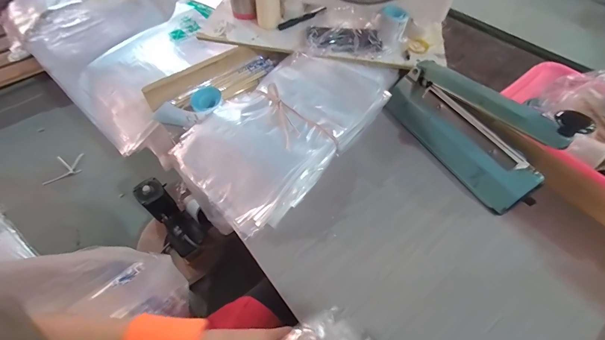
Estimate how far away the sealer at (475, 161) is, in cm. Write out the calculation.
Edge pixels: (418, 62), (542, 183)
Physical size ≈ 30.4 cm
Apparent size = √((542 - 418)² + (183 - 62)²) = 173 px
Focal length ≈ 280 px
Depth = focal length · physical size / apparent size = 280 · 30.4 / 173 = 49.2 cm
